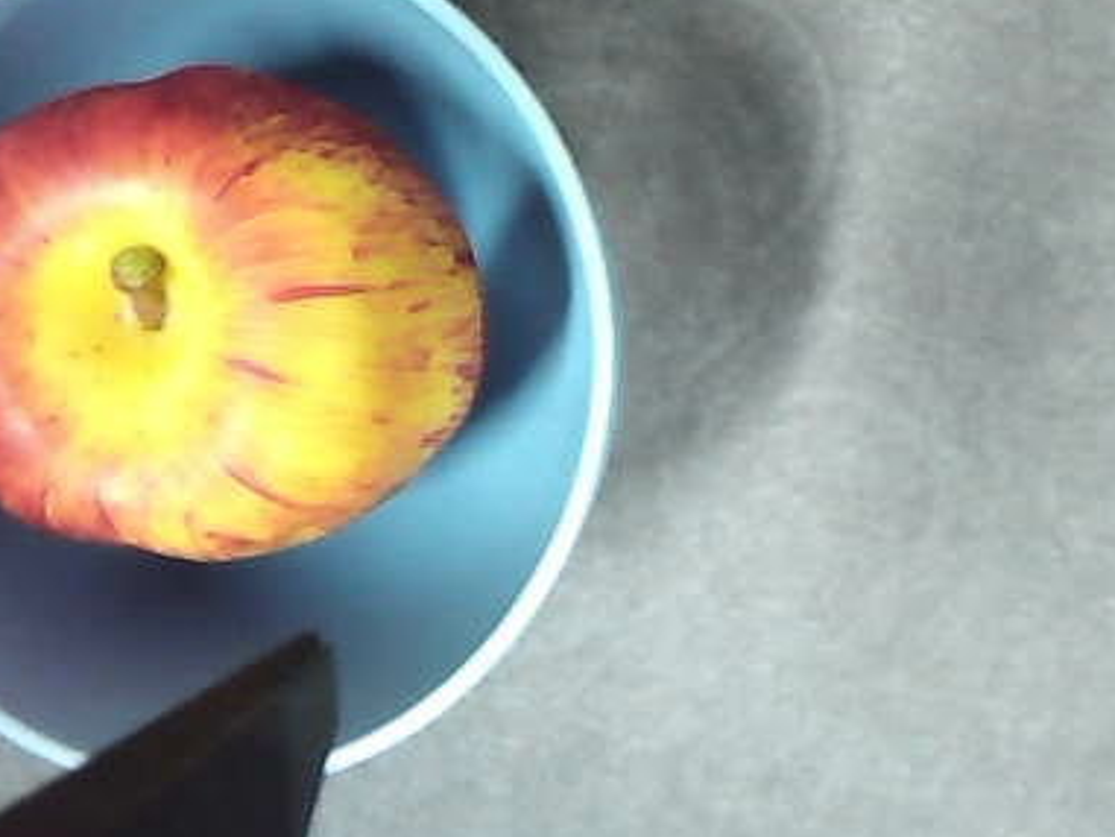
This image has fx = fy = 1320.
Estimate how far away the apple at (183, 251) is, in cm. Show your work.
Real size ≈ 6.6 cm
Endpoints: (148, 83), (248, 556)
Apparent size = √((248 - 148)² + (556 - 83)²) = 483 px
Depth = focal length · real size / apparent size = 1320 · 6.6 / 483 = 18.0 cm
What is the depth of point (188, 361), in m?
0.176
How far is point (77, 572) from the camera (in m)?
0.207
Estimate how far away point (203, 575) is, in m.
0.219
